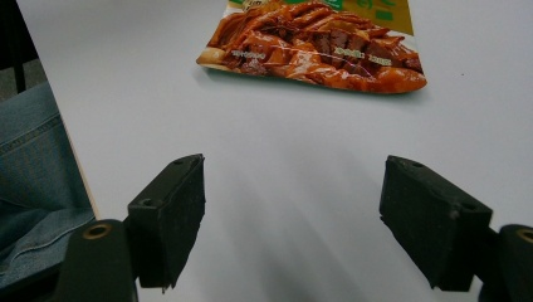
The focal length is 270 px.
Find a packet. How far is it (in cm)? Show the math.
Position in the image: (329, 43)
Edges: (206, 46), (414, 46)
Span in pixels = 414 - 206 = 208 px
True span ≈ 16.3 cm
Distance from the camera = focal length · true span / span in pixels = 270 · 16.3 / 208 = 21.2 cm
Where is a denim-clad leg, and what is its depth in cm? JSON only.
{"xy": [45, 205], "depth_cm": 32.4}
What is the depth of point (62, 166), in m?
0.330
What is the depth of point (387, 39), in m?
0.214
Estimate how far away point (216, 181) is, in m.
0.162
